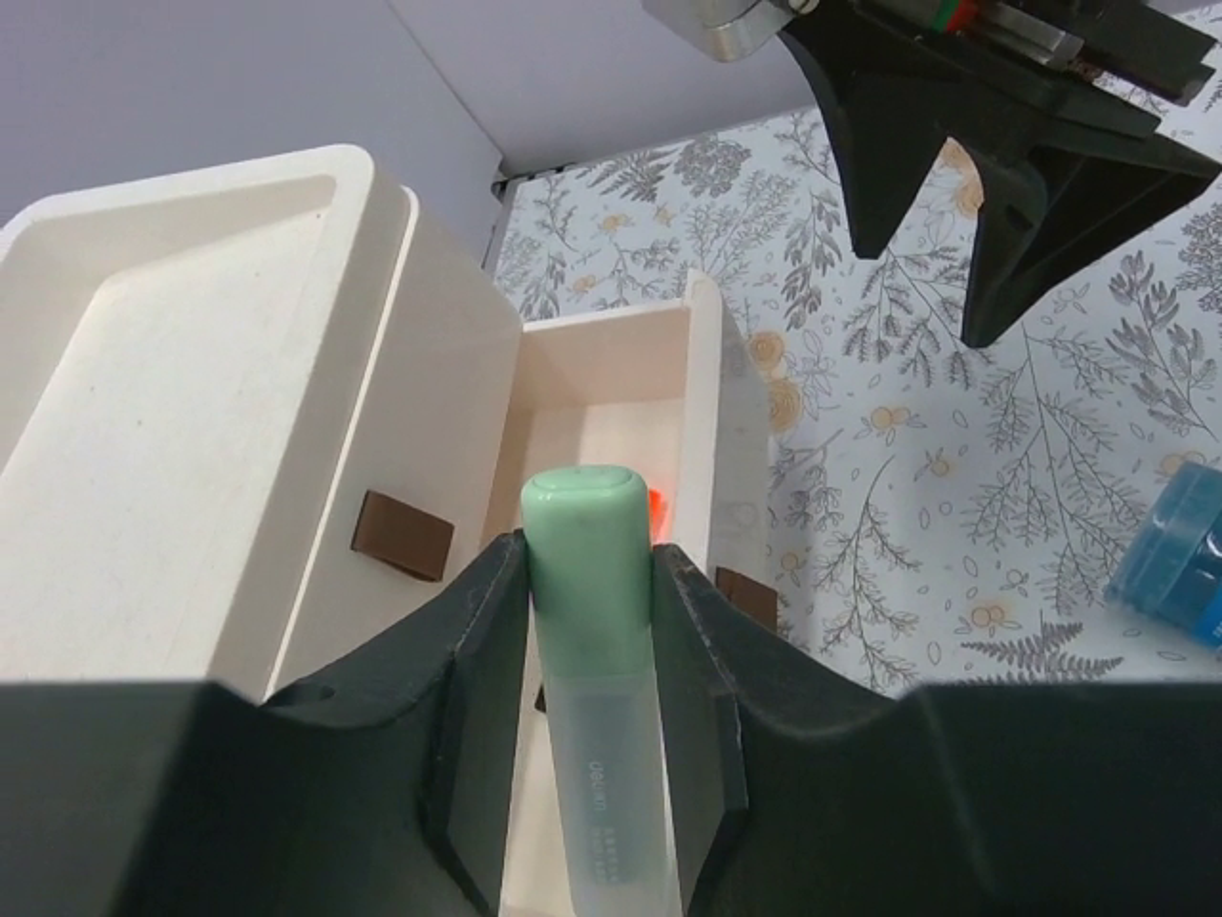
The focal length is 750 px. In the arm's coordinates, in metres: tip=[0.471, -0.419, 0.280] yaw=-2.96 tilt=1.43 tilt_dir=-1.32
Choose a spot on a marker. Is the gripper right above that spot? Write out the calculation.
Marker: pixel (583, 514)
Where the gripper would land: (589, 555)
Gap right in the picture ≈ 0.006 m
Gap up in the picture ≈ 0.001 m
Picture right, in the arm's axes = (cos(yaw), sin(yaw)) = (cos(-2.96), sin(-2.96)) = (-0.984, -0.181)
Picture up, in the arm's axes = (-sin(yaw), cos(yaw)) = (0.181, -0.984)
Move = gap right × picture right + gap up × picture up = 0.006 × (-0.984, -0.181) + 0.001 × (0.181, -0.984) = (-0.006, -0.002) m
Target = tip + move = (0.471, -0.419) + (-0.006, -0.002) = (0.465, -0.421) m
Distance to move = √((-0.006)² + (-0.002)²) = 0.006 m
Lined up (within 0.02 m)? 0.006 < 0.02, so yes
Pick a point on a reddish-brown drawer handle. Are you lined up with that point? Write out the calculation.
Reddish-brown drawer handle: pixel (396, 533)
Where the gripper would land: (589, 555)
Gap right in the picture ≈ -0.096 m
Gap up in the picture ≈ 0.046 m
Picture right, in the arm's axes = (cos(yaw), sin(yaw)) = (cos(-2.96), sin(-2.96)) = (-0.984, -0.181)
Picture up, in the arm's axes = (-sin(yaw), cos(yaw)) = (0.181, -0.984)
Move = gap right × picture right + gap up × picture up = -0.096 × (-0.984, -0.181) + 0.046 × (0.181, -0.984) = (0.103, -0.028) m
Target = tip + move = (0.471, -0.419) + (0.103, -0.028) = (0.574, -0.447) m
Distance to move = √(0.103² + (-0.028)²) = 0.107 m
Lined up (within 0.02 m)? 0.107 ≥ 0.02, so no
